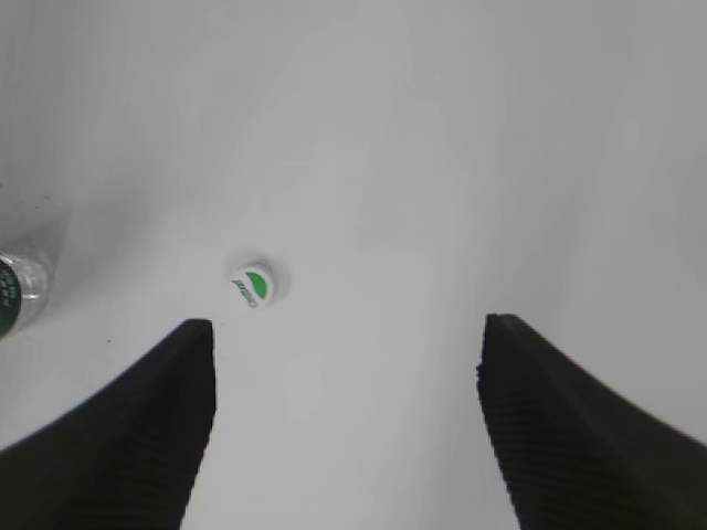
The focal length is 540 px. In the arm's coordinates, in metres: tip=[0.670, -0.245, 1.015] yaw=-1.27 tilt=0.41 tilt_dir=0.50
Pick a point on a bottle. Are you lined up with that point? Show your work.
Bottle: pixel (25, 269)
Spot straight below the gripper: (373, 273)
Offset right in the picture ≈ -0.228 m
Offset up in the picture ≈ 0.003 m
Picture right, in the arm's axes = (cos(yaw), sin(yaw)) = (cos(-1.27), sin(-1.27)) = (0.296, -0.955)
Picture up, in the arm's axes = (-sin(yaw), cos(yaw)) = (0.955, 0.296)
Move = offset right × picture right + offset up × picture up = -0.228 × (0.296, -0.955) + 0.003 × (0.955, 0.296) = (-0.065, 0.219) m
Target = tip + move = (0.670, -0.245) + (-0.065, 0.219) = (0.605, -0.026) m
Length of the move = √((-0.065)² + 0.219²) = 0.228 m
Lined up (within 0.02 m)? 0.228 ≥ 0.02, so no
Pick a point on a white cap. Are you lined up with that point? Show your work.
White cap: pixel (254, 281)
Spot straight below the gripper: (373, 273)
Offset right in the picture ≈ -0.079 m
Offset up in the picture ≈ -0.005 m
Picture right, in the arm's axes = (cos(yaw), sin(yaw)) = (cos(-1.27), sin(-1.27)) = (0.296, -0.955)
Picture up, in the arm's axes = (-sin(yaw), cos(yaw)) = (0.955, 0.296)
Move = offset right × picture right + offset up × picture up = -0.079 × (0.296, -0.955) + (-0.005) × (0.955, 0.296) = (-0.028, 0.074) m
Target = tip + move = (0.670, -0.245) + (-0.028, 0.074) = (0.642, -0.171) m
Length of the move = √((-0.028)² + 0.074²) = 0.079 m
Lined up (within 0.02 m)? 0.079 ≥ 0.02, so no
